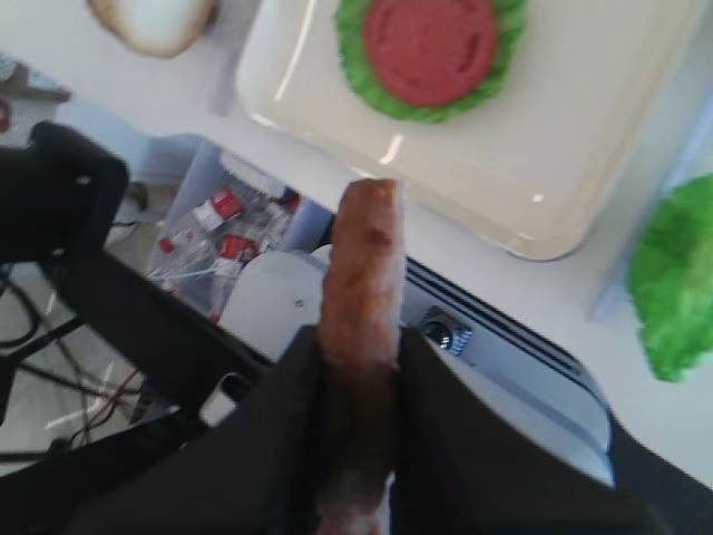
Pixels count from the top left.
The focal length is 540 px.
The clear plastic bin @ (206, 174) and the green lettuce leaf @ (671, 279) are 112.2cm apart.
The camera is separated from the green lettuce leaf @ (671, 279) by 28.0cm.
